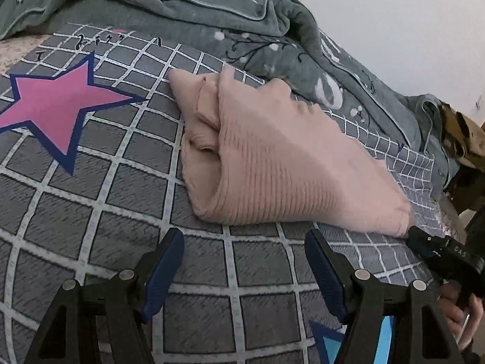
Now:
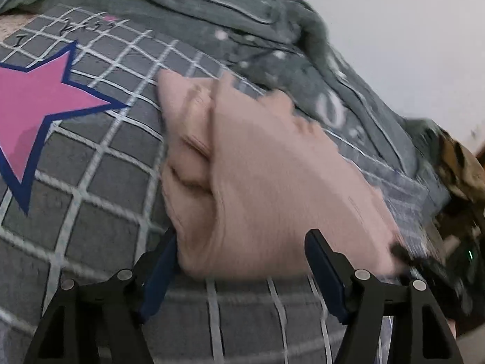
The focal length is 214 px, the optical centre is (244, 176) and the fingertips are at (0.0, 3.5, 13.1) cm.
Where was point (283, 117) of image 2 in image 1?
[283, 101]
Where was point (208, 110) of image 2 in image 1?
[216, 95]
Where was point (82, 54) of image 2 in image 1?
[100, 63]
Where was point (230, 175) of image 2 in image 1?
[235, 148]
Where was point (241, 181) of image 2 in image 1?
[244, 153]
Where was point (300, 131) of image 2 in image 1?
[301, 112]
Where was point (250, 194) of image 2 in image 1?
[252, 163]
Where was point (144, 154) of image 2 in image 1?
[165, 132]
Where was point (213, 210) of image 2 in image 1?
[220, 173]
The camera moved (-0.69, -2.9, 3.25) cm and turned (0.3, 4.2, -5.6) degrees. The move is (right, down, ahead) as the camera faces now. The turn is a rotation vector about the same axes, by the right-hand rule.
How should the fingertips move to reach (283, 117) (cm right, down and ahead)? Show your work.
Match in image 1: (283, 101)
Lens distortion: too large to triangulate
Depth ≈ 30.3 cm
Right of the camera ≈ 5.7 cm
Down from the camera ≈ -8.7 cm
From the fingertips = (right, down, depth) − fingertips = (5.7, -8.7, 30.3) − (0.0, 3.5, 13.1) = (5.7, -12.2, 17.2) cm
Between the fingers? no
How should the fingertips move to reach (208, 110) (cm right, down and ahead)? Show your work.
Match in image 1: (216, 95)
Lens distortion: too large to triangulate
Depth ≈ 16.5 cm
Right of the camera ≈ -2.9 cm
Down from the camera ≈ -5.3 cm
From the fingertips = (right, down, depth) − fingertips = (-2.9, -5.3, 16.5) − (0.0, 3.5, 13.1) = (-2.9, -8.8, 3.4) cm
Between the fingers? no
